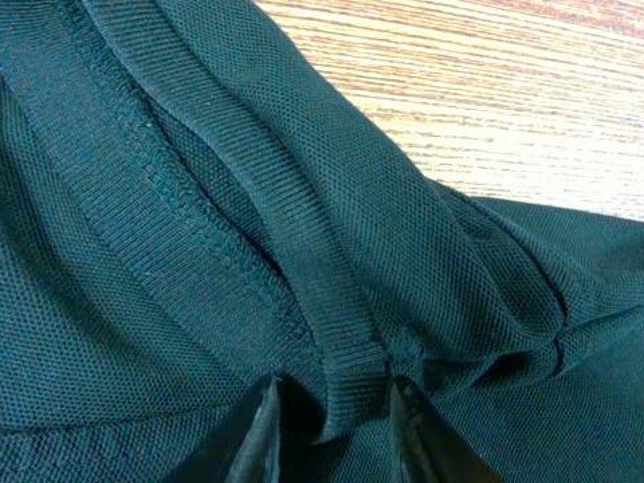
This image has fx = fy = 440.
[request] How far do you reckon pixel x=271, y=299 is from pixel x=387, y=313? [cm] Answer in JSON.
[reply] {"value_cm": 2.6}
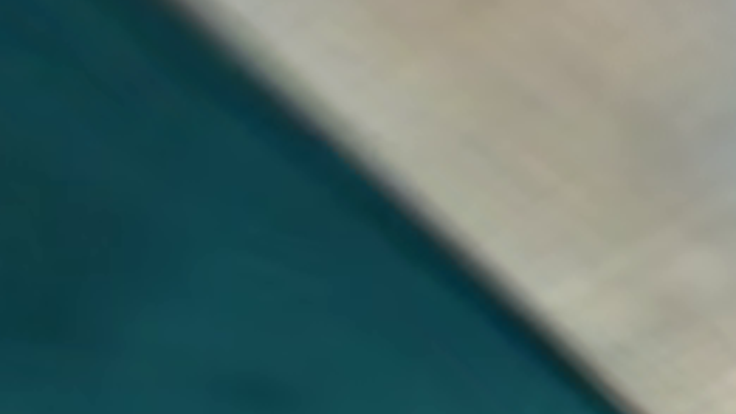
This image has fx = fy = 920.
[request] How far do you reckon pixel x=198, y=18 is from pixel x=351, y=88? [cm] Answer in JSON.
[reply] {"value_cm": 2.3}
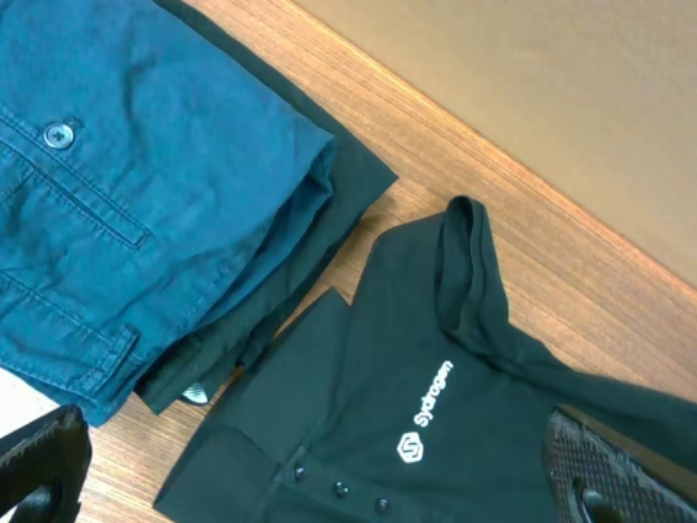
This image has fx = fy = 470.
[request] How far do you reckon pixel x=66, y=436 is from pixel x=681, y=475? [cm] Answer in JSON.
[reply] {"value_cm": 10.1}
